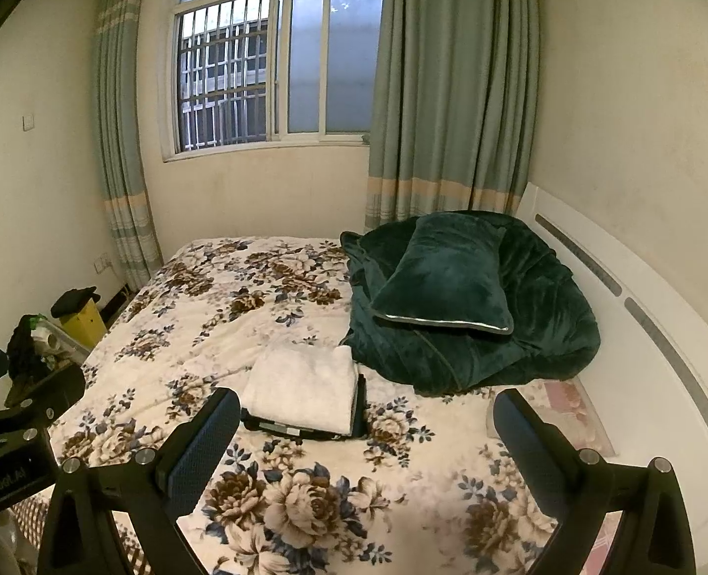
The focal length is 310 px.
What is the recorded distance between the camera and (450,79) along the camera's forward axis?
122.0 cm

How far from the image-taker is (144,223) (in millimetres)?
1709

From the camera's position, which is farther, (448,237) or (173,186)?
(173,186)

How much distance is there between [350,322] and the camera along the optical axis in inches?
40.41

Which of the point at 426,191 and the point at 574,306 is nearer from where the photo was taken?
the point at 574,306

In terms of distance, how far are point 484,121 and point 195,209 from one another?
5.868ft

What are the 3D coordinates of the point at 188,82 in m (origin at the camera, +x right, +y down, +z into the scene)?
(-1.128, -1.392, 1.486)

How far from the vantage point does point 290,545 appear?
446 millimetres

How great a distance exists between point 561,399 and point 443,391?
431mm

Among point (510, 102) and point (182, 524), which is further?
point (510, 102)

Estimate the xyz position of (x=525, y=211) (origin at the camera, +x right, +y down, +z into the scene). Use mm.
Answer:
(904, -415, 1402)

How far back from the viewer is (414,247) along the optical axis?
103.7cm

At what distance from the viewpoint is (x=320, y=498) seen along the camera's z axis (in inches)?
21.83

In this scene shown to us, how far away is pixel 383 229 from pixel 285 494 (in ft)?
3.62

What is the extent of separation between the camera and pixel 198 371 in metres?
0.83

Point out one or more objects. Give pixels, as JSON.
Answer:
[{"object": "white headboard", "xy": [631, 313]}]

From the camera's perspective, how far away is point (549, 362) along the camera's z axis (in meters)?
0.81

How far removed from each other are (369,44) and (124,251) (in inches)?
83.23
